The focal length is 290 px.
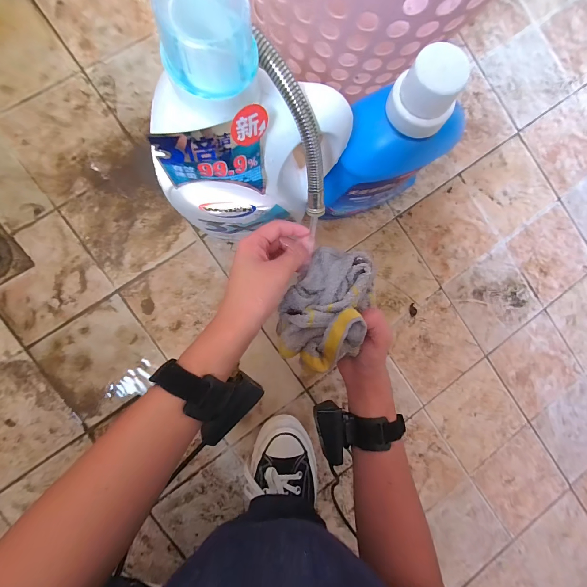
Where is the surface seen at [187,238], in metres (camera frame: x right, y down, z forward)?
(-0.167, -0.086, 0.466)

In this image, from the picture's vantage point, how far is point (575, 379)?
0.556 meters

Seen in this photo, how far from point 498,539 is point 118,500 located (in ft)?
2.148

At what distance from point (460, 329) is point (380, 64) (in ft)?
1.412

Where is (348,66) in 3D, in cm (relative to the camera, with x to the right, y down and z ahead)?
(7.0, -29.2, 38.0)

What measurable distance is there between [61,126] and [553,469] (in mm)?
1013

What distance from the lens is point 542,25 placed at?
21.79 inches

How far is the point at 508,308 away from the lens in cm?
54.3

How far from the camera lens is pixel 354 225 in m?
0.505

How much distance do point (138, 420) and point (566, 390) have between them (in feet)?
2.351

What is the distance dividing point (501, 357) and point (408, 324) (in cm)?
19.3

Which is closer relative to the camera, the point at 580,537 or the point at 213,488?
the point at 213,488

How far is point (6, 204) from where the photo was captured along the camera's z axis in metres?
0.426

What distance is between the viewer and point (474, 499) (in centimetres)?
52.3

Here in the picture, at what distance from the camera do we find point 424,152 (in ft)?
1.098

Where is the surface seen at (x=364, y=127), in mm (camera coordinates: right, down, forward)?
(73, -170, 303)

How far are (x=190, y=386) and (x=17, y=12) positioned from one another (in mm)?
593

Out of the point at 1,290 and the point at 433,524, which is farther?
the point at 433,524

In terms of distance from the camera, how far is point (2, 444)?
1.364ft

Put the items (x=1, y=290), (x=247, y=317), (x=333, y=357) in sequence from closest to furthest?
(x=247, y=317), (x=333, y=357), (x=1, y=290)

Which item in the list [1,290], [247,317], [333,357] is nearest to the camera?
[247,317]

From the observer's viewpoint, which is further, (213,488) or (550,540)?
(550,540)

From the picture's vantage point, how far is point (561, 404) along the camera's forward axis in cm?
55.0
